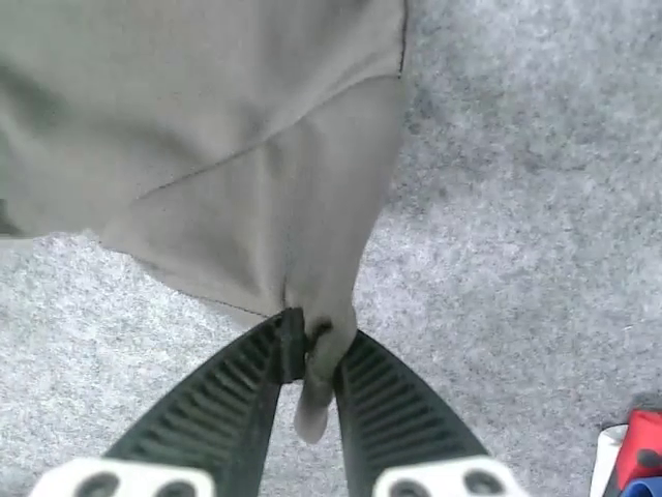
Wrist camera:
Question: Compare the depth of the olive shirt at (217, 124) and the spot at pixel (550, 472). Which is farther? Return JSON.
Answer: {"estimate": "spot at pixel (550, 472)"}

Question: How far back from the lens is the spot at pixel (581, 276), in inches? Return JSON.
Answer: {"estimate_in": 8.0}

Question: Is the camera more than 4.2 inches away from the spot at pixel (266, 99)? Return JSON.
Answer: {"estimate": true}

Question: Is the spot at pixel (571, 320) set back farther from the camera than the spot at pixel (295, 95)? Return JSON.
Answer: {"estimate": true}

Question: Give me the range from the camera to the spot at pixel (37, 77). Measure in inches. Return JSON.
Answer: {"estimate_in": 6.4}

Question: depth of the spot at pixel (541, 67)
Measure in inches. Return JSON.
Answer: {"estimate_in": 6.6}

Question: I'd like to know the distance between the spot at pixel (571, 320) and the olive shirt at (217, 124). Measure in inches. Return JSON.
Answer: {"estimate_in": 6.8}

